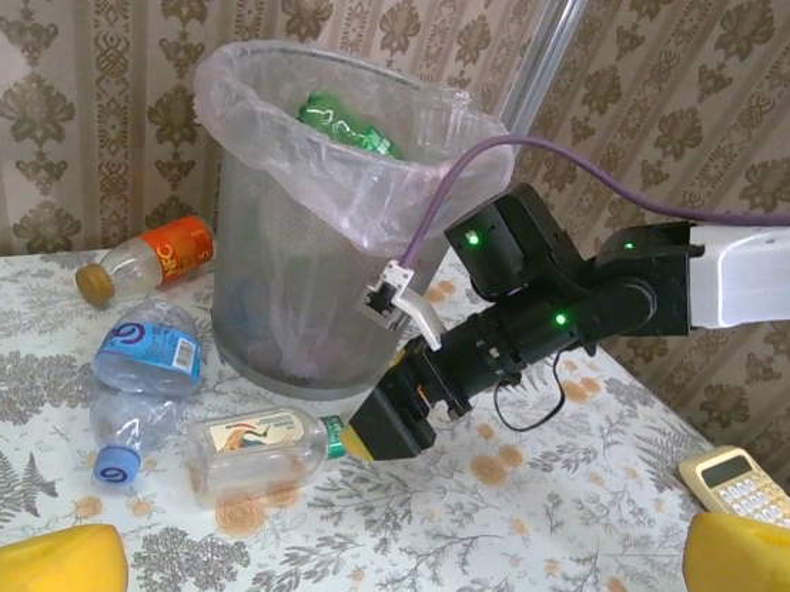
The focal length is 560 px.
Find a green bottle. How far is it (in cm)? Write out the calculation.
Pixel: (322, 113)
Edges: (307, 102), (403, 155)
Size in the image = sqrt((403 - 307)**2 + (155 - 102)**2) = 110 px
True size ~ 11.1 cm
Depth = focal length * true size / size in the image = 560 * 11.1 / 110 = 56.5 cm
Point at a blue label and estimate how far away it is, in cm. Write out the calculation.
Pixel: (151, 343)
Edges: (109, 333), (199, 358)
Size in the image = sqrt((199 - 109)**2 + (358 - 333)**2) = 93 px
True size ~ 8.4 cm
Depth = focal length * true size / size in the image = 560 * 8.4 / 93 = 50.6 cm
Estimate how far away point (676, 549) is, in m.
0.585
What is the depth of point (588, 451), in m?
0.659
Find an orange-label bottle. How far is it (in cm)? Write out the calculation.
Pixel: (180, 243)
Edges: (170, 225), (192, 268)
Size in the image = sqrt((192 - 170)**2 + (268 - 225)**2) = 48 px
True size ~ 5.4 cm
Depth = focal length * true size / size in the image = 560 * 5.4 / 48 = 63.0 cm
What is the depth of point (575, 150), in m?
0.891
